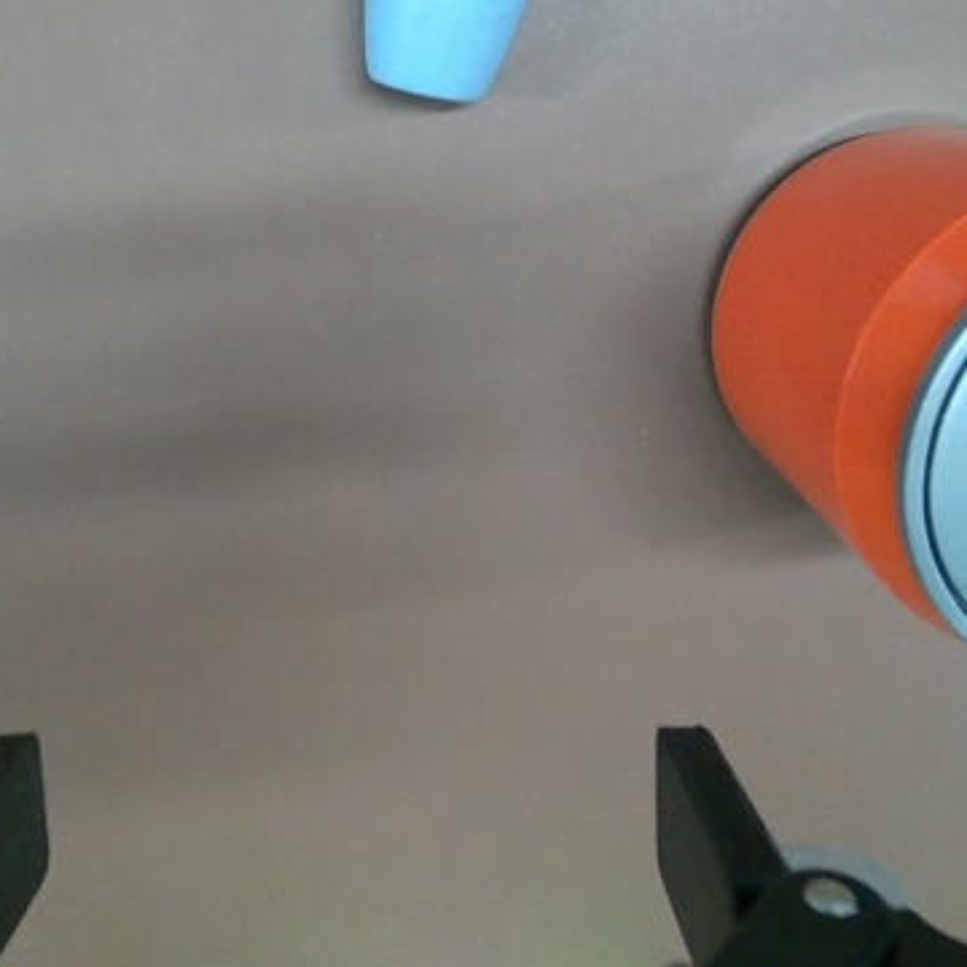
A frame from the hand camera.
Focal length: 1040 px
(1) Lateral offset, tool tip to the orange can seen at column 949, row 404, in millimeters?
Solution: 174 millimeters to the right to line up with the orange can seen at column 949, row 404.
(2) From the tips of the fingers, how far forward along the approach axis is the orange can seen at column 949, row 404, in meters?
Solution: It's 0.155 meters.
